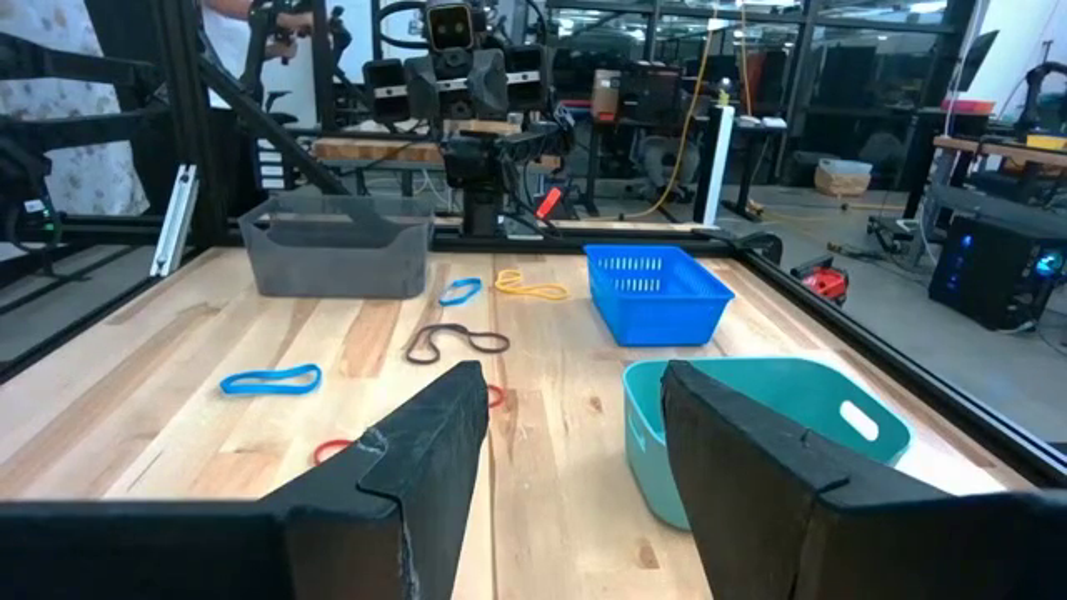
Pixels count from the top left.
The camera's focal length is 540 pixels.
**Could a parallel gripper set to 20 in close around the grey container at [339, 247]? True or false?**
true

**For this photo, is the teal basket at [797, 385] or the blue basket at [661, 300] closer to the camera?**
The teal basket is the nearer one.

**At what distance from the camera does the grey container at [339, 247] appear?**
Around 0.555 m.

